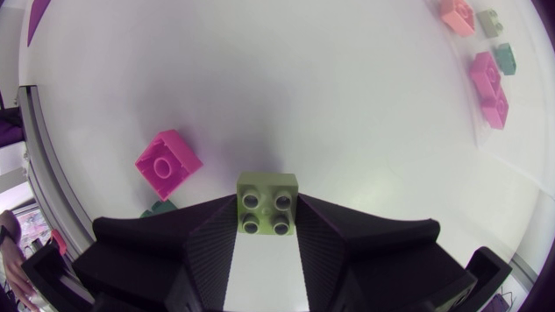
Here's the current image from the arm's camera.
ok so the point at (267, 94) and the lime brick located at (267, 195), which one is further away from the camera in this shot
Looks like the point at (267, 94).
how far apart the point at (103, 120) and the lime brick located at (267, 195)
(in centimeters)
About 15.3 cm apart.
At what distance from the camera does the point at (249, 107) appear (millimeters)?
119 mm.
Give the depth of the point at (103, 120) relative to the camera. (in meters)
Maybe 0.120 m.
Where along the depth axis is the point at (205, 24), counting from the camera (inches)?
I'd say 4.2 in.
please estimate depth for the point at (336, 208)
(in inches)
About 2.8 in from the camera.
